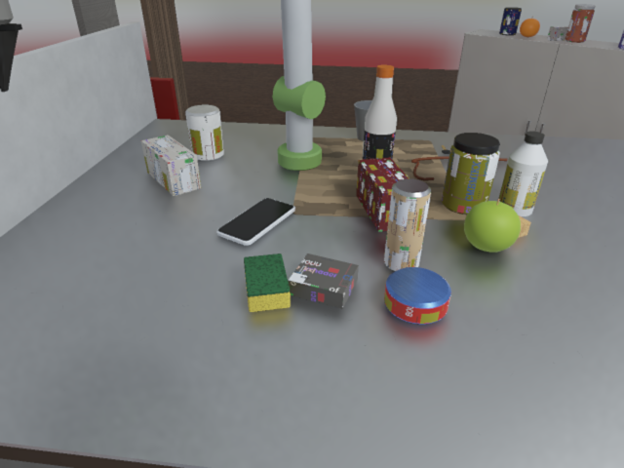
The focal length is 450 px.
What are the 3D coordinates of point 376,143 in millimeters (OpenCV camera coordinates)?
(123, -172, 856)

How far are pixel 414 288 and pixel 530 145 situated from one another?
0.37 metres

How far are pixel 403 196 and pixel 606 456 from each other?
35.5 cm

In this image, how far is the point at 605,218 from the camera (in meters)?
0.82

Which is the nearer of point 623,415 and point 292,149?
point 623,415

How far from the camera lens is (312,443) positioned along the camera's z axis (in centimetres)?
44.0

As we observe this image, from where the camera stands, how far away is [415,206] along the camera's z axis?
2.000ft

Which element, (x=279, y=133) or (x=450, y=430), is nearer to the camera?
(x=450, y=430)

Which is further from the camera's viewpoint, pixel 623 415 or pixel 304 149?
pixel 304 149

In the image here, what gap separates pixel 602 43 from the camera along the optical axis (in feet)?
6.18

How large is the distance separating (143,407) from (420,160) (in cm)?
78.5

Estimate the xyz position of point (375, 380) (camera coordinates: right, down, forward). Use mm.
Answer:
(72, 165, 505)

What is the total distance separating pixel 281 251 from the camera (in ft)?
2.37

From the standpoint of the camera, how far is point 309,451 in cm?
43.3

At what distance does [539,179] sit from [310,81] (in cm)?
46.9

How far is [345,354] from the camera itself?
0.54 meters

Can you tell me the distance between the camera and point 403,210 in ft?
2.02
